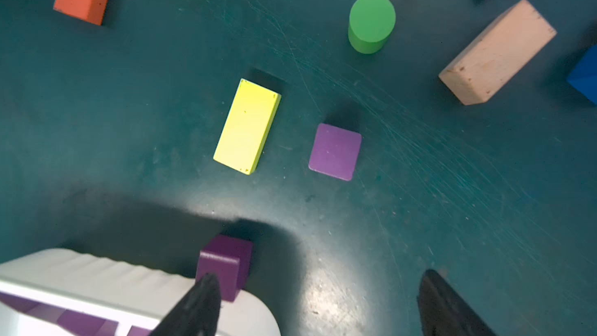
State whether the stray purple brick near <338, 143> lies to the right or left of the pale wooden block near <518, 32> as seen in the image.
left

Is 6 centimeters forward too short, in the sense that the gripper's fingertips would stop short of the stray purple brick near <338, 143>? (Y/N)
Y

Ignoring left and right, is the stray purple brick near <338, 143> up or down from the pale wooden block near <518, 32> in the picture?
down

